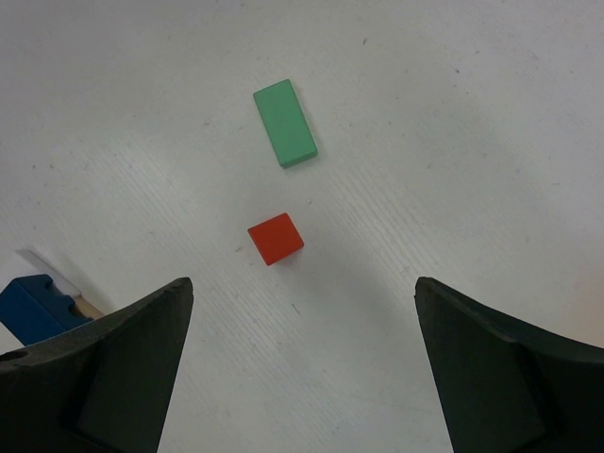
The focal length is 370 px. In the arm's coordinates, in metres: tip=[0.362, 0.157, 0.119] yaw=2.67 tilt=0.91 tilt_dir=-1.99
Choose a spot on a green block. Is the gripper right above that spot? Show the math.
Green block: pixel (284, 137)
Spot straight below the gripper: (320, 261)
Error right in the image: about -0.025 m
Error up in the image: about 0.091 m
Image right, in the arm's axes = (cos(yaw), sin(yaw)) = (cos(2.67), sin(2.67)) = (-0.891, 0.454)
Image up, in the arm's axes = (-sin(yaw), cos(yaw)) = (-0.454, -0.891)
Move = error right * image right + error up * image up = -0.025 * (-0.891, 0.454) + 0.091 * (-0.454, -0.891) = (-0.019, -0.092) m
Target = tip + move = (0.362, 0.157) + (-0.019, -0.092) = (0.343, 0.065) m
Distance to move = sqrt((-0.019)^2 + (-0.092)^2) = 0.094 m
Lined up (within 0.02 m)? 0.094 >= 0.02, so no
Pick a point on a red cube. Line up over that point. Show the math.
Red cube: pixel (276, 239)
Spot straight below the gripper: (320, 261)
Error right in the image: about -0.031 m
Error up in the image: about 0.017 m
Image right, in the arm's axes = (cos(yaw), sin(yaw)) = (cos(2.67), sin(2.67)) = (-0.891, 0.454)
Image up, in the arm's axes = (-sin(yaw), cos(yaw)) = (-0.454, -0.891)
Move = error right * image right + error up * image up = -0.031 * (-0.891, 0.454) + 0.017 * (-0.454, -0.891) = (0.020, -0.029) m
Target = tip + move = (0.362, 0.157) + (0.020, -0.029) = (0.382, 0.128) m
Distance to move = sqrt(0.020^2 + (-0.029)^2) = 0.035 m
Lined up to begin with (within 0.02 m)? 0.035 >= 0.02, so no
